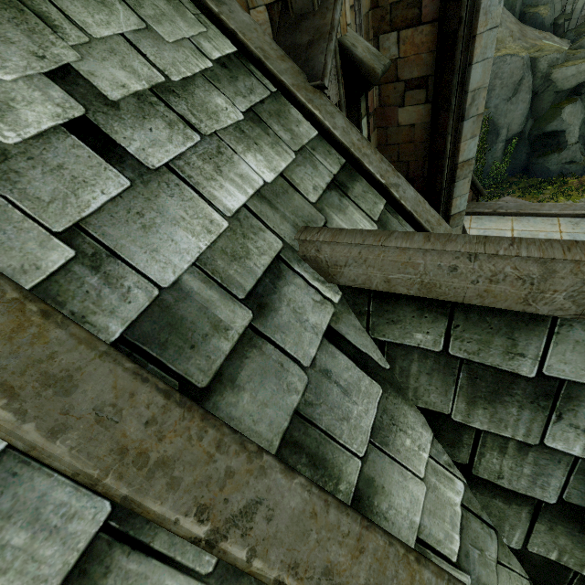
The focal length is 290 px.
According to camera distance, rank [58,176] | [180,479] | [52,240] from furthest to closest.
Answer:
[58,176] > [52,240] > [180,479]

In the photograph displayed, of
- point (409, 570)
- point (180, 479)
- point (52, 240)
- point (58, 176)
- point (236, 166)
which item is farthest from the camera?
point (236, 166)

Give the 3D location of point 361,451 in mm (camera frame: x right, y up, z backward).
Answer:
(595, -1368, -2523)

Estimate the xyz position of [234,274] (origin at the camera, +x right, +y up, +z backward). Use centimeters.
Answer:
(-49, 15, -247)

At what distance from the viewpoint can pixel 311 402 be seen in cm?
244

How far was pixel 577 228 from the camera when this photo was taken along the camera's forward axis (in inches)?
376

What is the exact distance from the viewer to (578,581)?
2.81 m

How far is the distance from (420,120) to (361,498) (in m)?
7.79

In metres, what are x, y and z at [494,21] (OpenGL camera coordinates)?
(3.63, 4.85, -5.24)

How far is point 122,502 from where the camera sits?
1534mm

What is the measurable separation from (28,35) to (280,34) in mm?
3182

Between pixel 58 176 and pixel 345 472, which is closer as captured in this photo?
pixel 58 176

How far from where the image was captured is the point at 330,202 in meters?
3.48

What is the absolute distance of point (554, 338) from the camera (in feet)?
7.45

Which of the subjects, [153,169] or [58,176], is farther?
[153,169]

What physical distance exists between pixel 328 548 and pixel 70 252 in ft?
8.55

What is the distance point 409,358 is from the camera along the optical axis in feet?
9.55

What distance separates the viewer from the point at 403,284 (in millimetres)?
2592

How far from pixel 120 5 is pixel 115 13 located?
145mm

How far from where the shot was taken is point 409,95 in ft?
22.0

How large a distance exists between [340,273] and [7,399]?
2.44m

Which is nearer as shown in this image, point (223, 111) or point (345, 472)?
point (345, 472)

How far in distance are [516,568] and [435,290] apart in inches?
122
